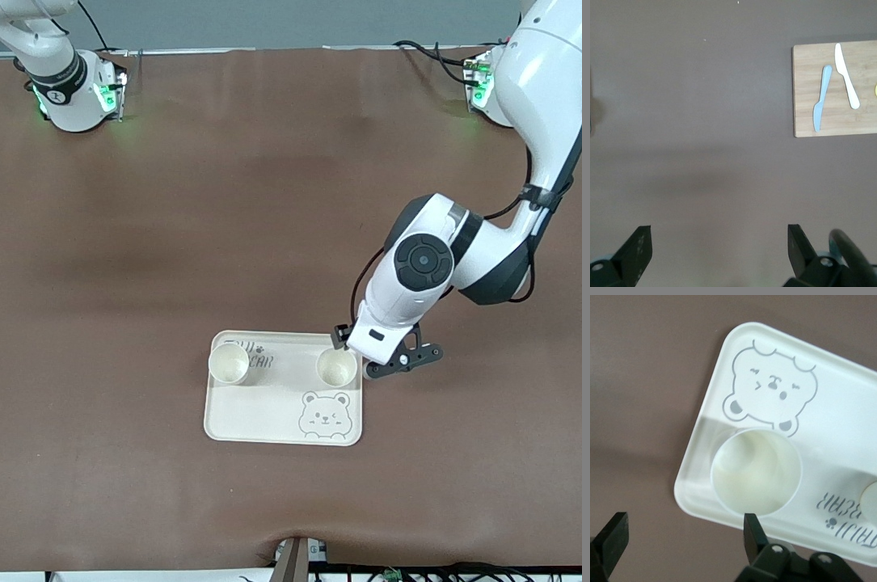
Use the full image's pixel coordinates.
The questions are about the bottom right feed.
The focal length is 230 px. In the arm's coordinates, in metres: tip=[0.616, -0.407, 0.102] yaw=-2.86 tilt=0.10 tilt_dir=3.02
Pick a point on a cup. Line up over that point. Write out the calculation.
Cup: at (755, 471)
Where the gripper would land: (682, 484)
Gap right in the image ≈ 0.085 m
Gap up in the image ≈ 0.011 m
Image right, in the arm's axes = (cos(yaw), sin(yaw)) = (cos(-2.86), sin(-2.86)) = (-0.961, -0.278)
Image up, in the arm's axes = (-sin(yaw), cos(yaw)) = (0.278, -0.961)
Move = gap right × image right + gap up × image up = 0.085 × (-0.961, -0.278) + 0.011 × (0.278, -0.961) = (-0.079, -0.034) m
Target = tip + move = (0.616, -0.407) + (-0.079, -0.034) = (0.537, -0.441) m
Distance to move = √((-0.079)² + (-0.034)²) = 0.086 m
Lined up before the move (within 0.02 m)? 0.086 ≥ 0.02, so no
